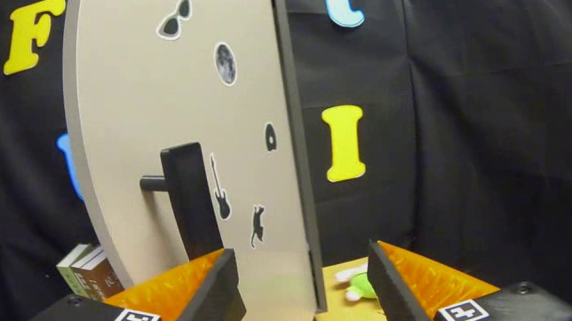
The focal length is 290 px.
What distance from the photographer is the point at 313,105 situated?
3.371 ft

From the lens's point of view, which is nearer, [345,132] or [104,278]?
[104,278]

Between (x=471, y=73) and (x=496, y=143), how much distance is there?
28.8 cm

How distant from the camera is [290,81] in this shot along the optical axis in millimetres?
447

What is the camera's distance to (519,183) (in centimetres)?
72.1

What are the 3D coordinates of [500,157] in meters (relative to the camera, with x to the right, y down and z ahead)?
(0.708, 0.012, 0.780)

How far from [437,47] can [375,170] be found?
612mm

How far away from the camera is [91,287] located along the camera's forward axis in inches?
21.05

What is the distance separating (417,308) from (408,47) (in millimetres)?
1229

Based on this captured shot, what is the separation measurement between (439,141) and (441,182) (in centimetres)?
19.8

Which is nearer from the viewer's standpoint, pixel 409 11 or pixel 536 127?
pixel 536 127

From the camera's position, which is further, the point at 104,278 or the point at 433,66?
the point at 433,66

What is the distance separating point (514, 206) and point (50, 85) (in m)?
1.619

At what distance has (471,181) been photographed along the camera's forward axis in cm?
92.5

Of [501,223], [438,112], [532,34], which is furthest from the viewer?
[438,112]

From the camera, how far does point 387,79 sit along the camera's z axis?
106.2 centimetres

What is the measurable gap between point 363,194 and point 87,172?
112.3 centimetres

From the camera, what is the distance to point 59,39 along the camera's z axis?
0.680 m

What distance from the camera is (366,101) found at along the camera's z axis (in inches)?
41.95

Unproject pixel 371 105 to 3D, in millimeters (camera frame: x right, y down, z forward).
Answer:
(332, -237, 1072)

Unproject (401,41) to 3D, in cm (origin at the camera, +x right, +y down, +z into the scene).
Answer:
(47.8, -55.7, 104.3)

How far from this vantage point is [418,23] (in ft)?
3.149

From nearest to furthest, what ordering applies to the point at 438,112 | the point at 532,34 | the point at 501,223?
the point at 532,34
the point at 501,223
the point at 438,112
